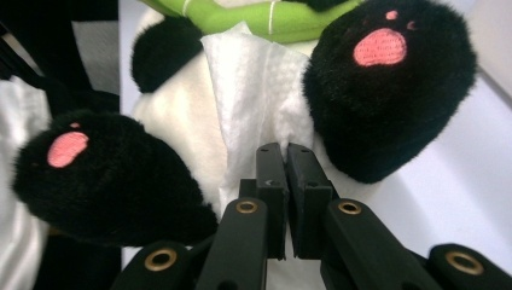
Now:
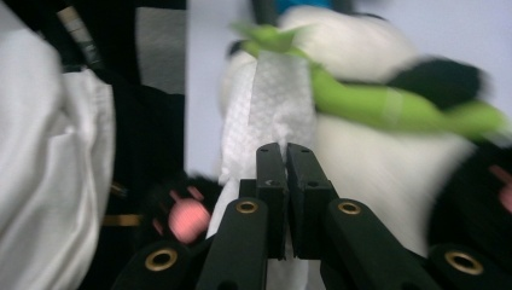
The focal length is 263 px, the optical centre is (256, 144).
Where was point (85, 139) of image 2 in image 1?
[14, 146]
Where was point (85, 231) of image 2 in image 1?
[25, 243]
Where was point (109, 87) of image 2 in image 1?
[42, 92]
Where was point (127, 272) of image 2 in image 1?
on the gripper
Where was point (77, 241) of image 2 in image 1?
[16, 253]
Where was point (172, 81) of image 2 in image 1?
hidden
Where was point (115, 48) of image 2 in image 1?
[53, 57]
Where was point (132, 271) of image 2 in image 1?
on the gripper
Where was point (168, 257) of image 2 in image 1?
on the gripper
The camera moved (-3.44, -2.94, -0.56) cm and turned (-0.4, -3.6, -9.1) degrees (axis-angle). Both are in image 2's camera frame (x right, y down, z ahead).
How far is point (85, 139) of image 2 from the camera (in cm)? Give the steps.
In image 1: (14, 146)
Lens distortion: small
Without the rotation = (14, 146) rotated by (0.4, 3.6, 9.1) degrees = (45, 109)
Disparity in x = 45 - 85 = -40 px
Pixels from centre = 45 - 256 = -211 px
Depth = (focal length * move right - pixels from centre * move ahead) / disparity = (263 * (-3.44) - (-211) * (-0.56)) / (-40) = (-904.72 - 118.16) / (-40) = -1022.88 / (-40) = 25.6 cm
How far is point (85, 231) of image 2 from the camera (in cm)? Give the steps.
In image 1: (25, 243)
Lens distortion: small
Without the rotation = (25, 243) rotated by (0.4, 3.6, 9.1) degrees = (42, 201)
Disparity in x = 42 - 85 = -43 px
Pixels from centre = 42 - 256 = -214 px
Depth = (focal length * move right - pixels from centre * move ahead) / disparity = (263 * (-3.44) - (-214) * (-0.56)) / (-43) = (-904.72 - 119.84) / (-43) = -1024.56 / (-43) = 23.8 cm
